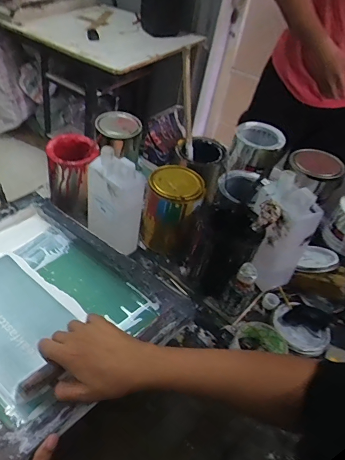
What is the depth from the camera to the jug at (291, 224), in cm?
68.3
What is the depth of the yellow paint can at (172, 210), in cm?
77.6
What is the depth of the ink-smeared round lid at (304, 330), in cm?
70.8
